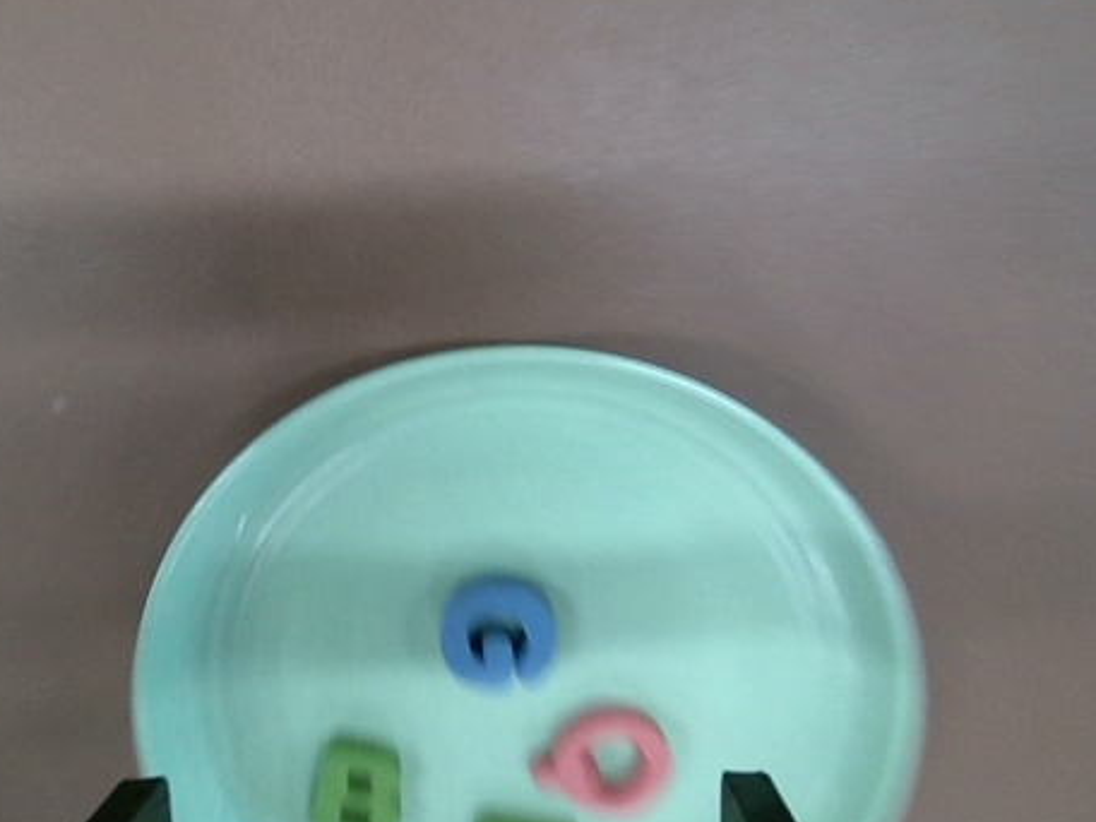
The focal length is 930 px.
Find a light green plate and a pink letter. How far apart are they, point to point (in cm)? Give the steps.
Light green plate: at (743, 522), depth ≈ 24.1 cm
Pink letter: at (604, 760), depth ≈ 26.3 cm
Gap across the image ≈ 7.7 cm
Depth gap = 26.3 - 24.1 = 2.2 cm
Distance = √(gap across the image² + depth gap²) = √(7.7² + 2.2²) = 8.0 cm
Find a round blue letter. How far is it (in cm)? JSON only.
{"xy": [501, 633], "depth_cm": 25.0}
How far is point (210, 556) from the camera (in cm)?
23.5
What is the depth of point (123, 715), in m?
0.266
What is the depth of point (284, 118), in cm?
22.3
